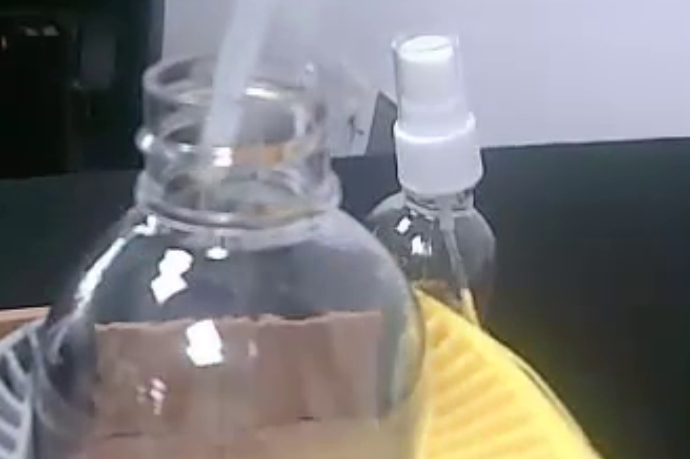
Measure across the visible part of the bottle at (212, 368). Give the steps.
Real size ≈ 4.1 cm
Edge pixels: (36, 368), (419, 368)
Size in pixels = 419 - 36 = 383 px
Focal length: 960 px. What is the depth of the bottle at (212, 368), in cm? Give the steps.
Depth = focal length * real size / size in pixels = 960 * 4.1 / 383 = 10.3 cm
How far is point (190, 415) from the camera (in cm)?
9.3
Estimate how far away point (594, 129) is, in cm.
101.6
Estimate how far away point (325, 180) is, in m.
0.100
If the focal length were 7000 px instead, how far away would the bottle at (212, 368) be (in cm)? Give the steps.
Depth = focal length * real size / size in pixels = 7000 * 4.1 / 383 = 74.9 cm
